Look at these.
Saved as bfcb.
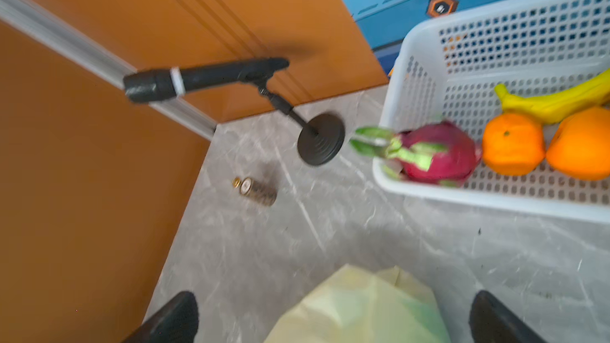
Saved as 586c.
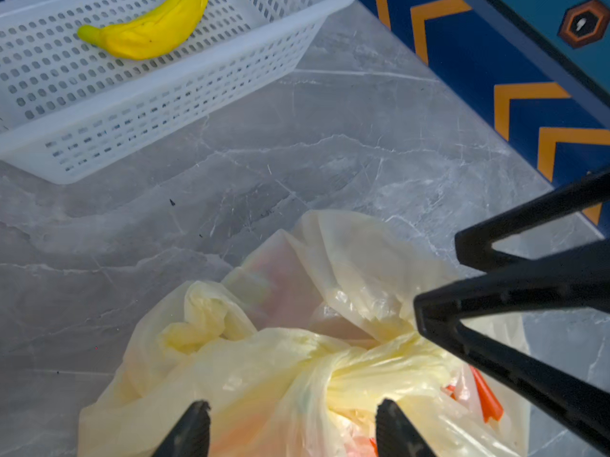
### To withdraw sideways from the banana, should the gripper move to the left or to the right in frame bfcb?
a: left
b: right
a

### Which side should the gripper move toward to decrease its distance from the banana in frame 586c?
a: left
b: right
a

